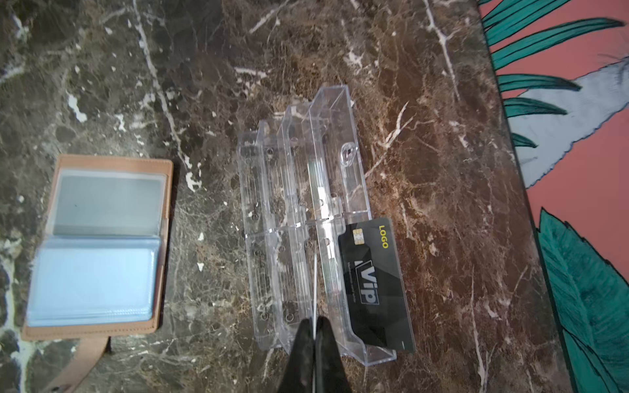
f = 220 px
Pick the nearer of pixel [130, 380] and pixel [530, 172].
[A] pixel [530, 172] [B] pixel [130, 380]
B
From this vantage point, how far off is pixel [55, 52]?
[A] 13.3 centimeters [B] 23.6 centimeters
B
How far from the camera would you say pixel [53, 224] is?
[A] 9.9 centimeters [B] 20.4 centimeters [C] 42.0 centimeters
B
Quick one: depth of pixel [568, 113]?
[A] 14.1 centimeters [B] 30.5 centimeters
B
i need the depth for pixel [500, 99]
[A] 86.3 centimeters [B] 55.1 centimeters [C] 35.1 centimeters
C
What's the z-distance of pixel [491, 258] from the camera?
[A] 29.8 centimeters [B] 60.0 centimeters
A
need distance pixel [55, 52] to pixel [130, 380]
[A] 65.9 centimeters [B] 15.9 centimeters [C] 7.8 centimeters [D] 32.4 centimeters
D
